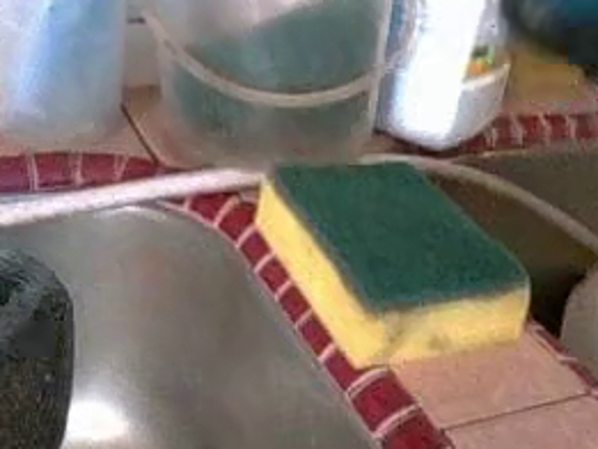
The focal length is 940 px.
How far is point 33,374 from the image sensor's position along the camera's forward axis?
0.087 metres

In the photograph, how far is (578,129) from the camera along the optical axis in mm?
537

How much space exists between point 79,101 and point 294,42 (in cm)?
10.1

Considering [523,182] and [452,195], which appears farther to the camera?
[523,182]

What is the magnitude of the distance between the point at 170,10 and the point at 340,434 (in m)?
0.184

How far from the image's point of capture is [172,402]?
0.431 meters

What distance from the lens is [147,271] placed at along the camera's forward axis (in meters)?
0.407

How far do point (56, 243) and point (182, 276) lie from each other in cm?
5.6

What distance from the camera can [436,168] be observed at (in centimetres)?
44.8

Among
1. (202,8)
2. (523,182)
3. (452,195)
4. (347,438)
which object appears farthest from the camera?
(523,182)

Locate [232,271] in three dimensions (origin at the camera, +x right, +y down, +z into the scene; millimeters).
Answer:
(-28, 20, 382)

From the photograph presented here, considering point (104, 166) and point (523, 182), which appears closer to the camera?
point (104, 166)

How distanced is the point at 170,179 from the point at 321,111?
71mm

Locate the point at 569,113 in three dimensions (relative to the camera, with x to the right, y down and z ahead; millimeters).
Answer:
(158, -65, 543)

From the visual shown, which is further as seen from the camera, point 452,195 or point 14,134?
point 452,195

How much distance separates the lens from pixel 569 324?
0.466 m

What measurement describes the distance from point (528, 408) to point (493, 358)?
2.5 centimetres

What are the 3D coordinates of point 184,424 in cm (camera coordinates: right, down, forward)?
(-5.4, 9.4, 42.9)

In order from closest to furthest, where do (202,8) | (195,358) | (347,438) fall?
(347,438) → (202,8) → (195,358)

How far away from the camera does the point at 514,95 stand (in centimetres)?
55.1

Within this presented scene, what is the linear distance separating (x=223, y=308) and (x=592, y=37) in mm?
238

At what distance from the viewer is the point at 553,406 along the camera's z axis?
1.017 ft

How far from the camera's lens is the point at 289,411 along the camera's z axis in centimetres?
35.0
